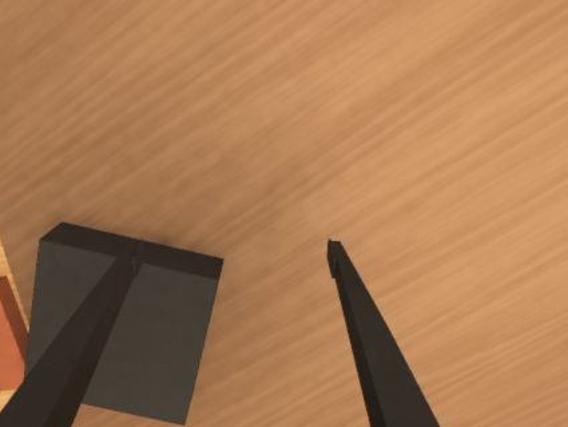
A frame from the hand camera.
I need the approach-axis distance from the fingertips to the box at (146, 323). Measure in centimetres. Leave out the unit.
Answer: 1.4
side-to-side offset of the box at (146, 323) from fingertips
Measure in centimetres.
Answer: left: 4.6
What's the vertical misalignment between the gripper heading and the spot at (563, 402), seen in the wrist cam? Measure in centimetres.
Answer: down: 11.5
image from the wrist: is it up or down to get on the box at (146, 323)
Answer: down
Report the depth value at the spot at (555, 90). Measure in centimetres. Leave out the unit.
Answer: 20.7
To point directly at the spot at (555, 90), which way does the arm need to shift in the wrist camera view, upward or downward?
Answer: up
How should I move, left or right, to get my gripper in line with the spot at (555, 90)?
Answer: right
How far must I push the gripper forward so the fingertips line up with the spot at (563, 402)? Measure in centimetres. Leave out the unit.
Answer: 2.2
